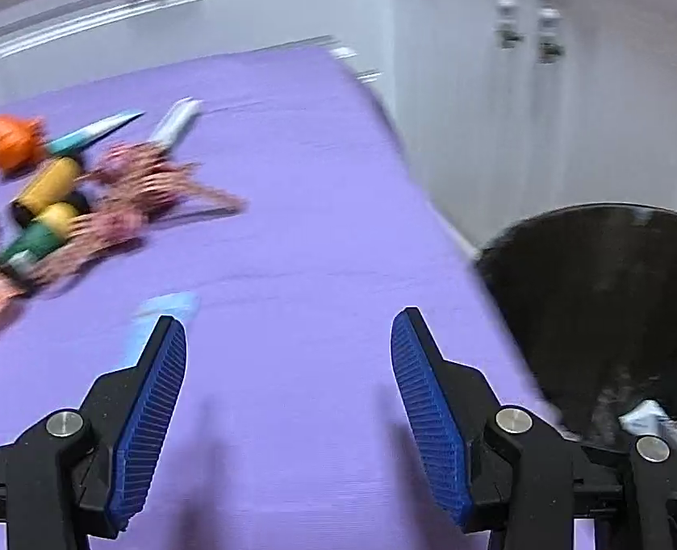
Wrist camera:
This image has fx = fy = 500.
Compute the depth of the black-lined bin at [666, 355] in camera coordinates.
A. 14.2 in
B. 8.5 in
A
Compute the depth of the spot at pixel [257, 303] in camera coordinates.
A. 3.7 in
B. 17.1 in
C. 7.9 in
C
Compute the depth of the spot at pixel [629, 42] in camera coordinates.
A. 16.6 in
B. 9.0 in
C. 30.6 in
A
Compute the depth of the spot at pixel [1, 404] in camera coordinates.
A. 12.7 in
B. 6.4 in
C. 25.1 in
B
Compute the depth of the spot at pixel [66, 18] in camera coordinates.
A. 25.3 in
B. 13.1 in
A
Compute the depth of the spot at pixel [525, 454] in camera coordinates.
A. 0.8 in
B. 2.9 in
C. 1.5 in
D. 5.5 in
B
